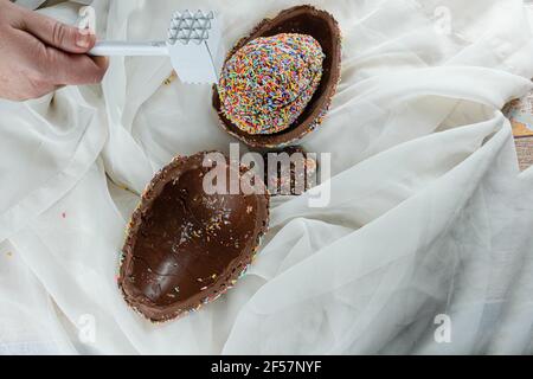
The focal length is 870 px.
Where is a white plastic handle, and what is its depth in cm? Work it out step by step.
Location: (129, 49)
Edge pixels: (89, 51), (167, 49)
Size in the image = sqrt((167 - 89)**2 + (51 - 49)**2) = 78 px
Real size ~ 6.3 cm
Depth = focal length * real size / size in the image = 870 * 6.3 / 78 = 70.3 cm
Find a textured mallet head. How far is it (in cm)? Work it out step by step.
Location: (196, 46)
Edge pixels: (188, 11), (200, 83)
Size in the image = sqrt((200 - 188)**2 + (83 - 11)**2) = 73 px
Real size ~ 5.9 cm
Depth = focal length * real size / size in the image = 870 * 5.9 / 73 = 70.3 cm
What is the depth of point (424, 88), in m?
0.877
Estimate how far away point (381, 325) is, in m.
0.825
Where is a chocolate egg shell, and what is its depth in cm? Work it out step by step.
Location: (188, 241)
Edge pixels: (137, 310), (242, 167)
Size in the image = sqrt((242 - 137)**2 + (310 - 167)**2) = 177 px
Real size ~ 17.9 cm
Depth = focal length * real size / size in the image = 870 * 17.9 / 177 = 88.0 cm
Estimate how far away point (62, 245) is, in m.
0.884
